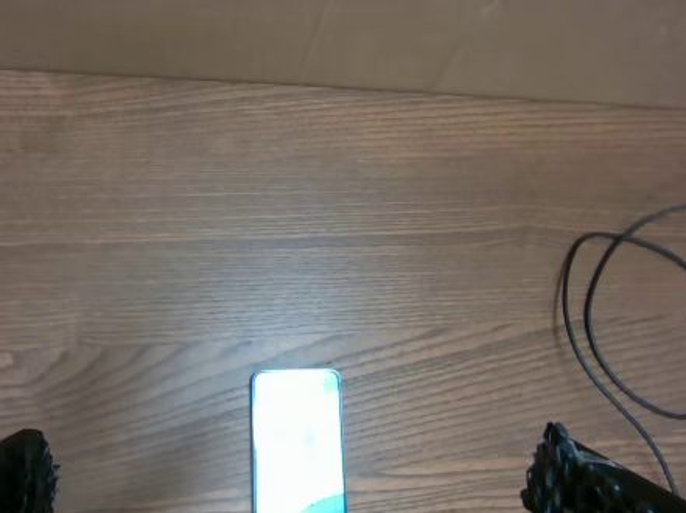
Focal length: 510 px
How far must the end effector move forward until its tips are level with the phone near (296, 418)? In mm, please. Roughly is fine. Return JSON.
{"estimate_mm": 256}
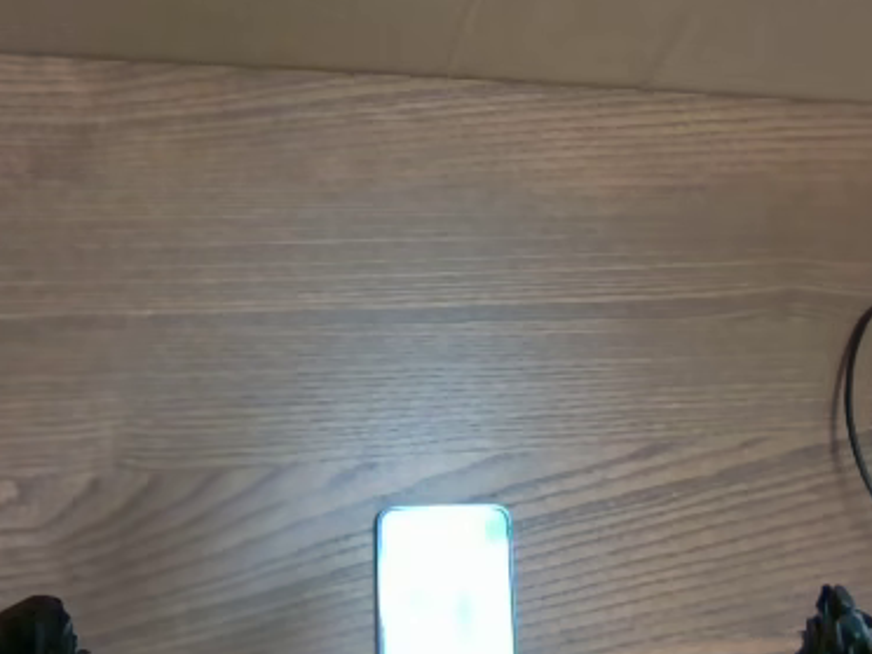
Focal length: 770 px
How far must the end effector move forward until its tips are level with the phone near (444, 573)? In mm, please. Roughly is fine. Return JSON.
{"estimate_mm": 259}
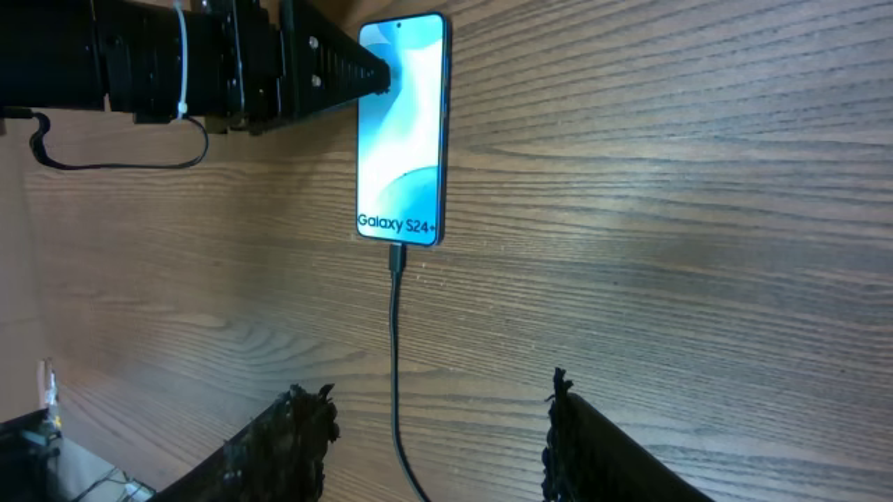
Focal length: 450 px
How far must the end effector move forward until its tips are level with the phone? In mm, please. Roughly is fine. Return JSON.
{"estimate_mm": 261}
